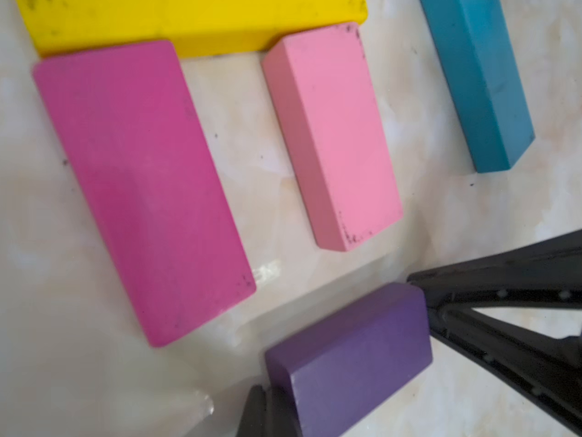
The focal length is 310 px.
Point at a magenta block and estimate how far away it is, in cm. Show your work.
Pixel: (140, 189)
Edges: (90, 208), (212, 158)
Size in the image = sqrt((212 - 90)**2 + (208 - 158)**2) = 132 px
Physical size ~ 2.7 cm
Distance from the camera = focal length * physical size / size in the image = 310 * 2.7 / 132 = 6.3 cm
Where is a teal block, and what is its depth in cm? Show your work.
Pixel: (470, 60)
Edges: (443, 71), (513, 51)
Size in the image = sqrt((513 - 443)**2 + (71 - 51)**2) = 73 px
Physical size ~ 3.1 cm
Distance from the camera = focal length * physical size / size in the image = 310 * 3.1 / 73 = 13.2 cm
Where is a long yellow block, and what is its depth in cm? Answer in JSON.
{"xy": [183, 2], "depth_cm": 6.8}
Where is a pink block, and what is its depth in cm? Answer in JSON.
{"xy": [332, 136], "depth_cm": 8.9}
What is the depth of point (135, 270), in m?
0.065
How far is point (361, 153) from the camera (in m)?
0.094
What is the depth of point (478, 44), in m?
0.123
